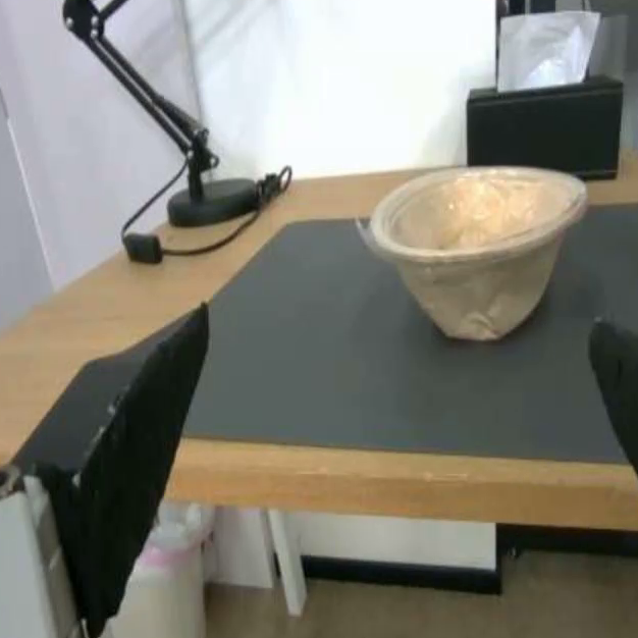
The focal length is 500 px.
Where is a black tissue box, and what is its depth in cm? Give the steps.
Pixel: (565, 127)
Opposite edges: (467, 128), (620, 128)
Span in pixels = 620 - 467 = 153 px
Physical span ≈ 19.5 cm
Depth = focal length × physical span / span in pixels = 500 × 19.5 / 153 = 63.7 cm
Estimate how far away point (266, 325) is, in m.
0.438
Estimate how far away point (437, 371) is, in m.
0.348
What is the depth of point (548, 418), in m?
0.294
